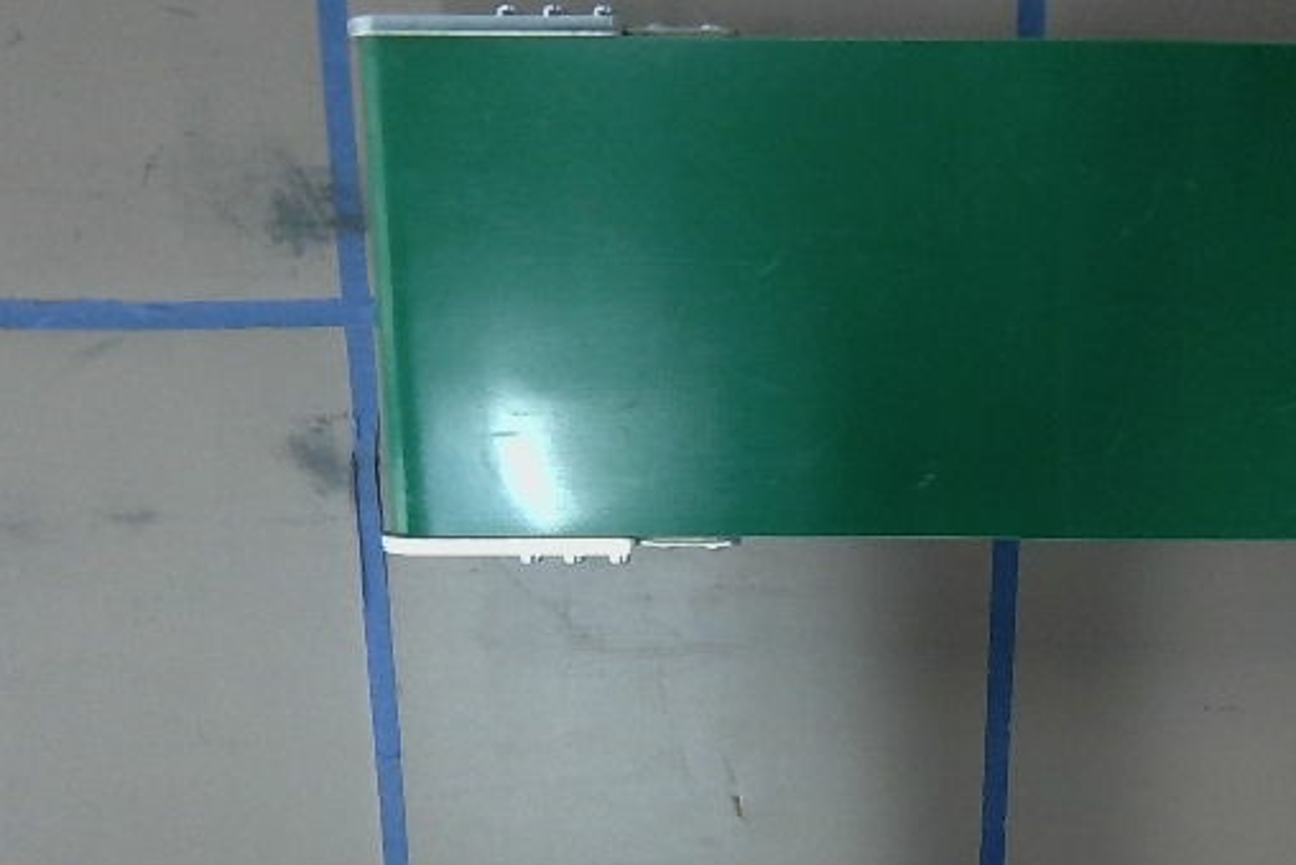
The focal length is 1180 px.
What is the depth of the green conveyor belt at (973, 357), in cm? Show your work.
Actual span ≈ 14.7 cm
Endpoints: (972, 535), (977, 45)
Span in the image = √((977 − 972)² + (535 − 45)²) = 490 px
Distance from the camera = focal length × actual span ÷ span in the image = 1180 × 14.7 ÷ 490 = 35.4 cm
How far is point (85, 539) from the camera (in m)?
0.45
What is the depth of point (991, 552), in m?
0.45
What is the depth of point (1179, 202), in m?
0.36
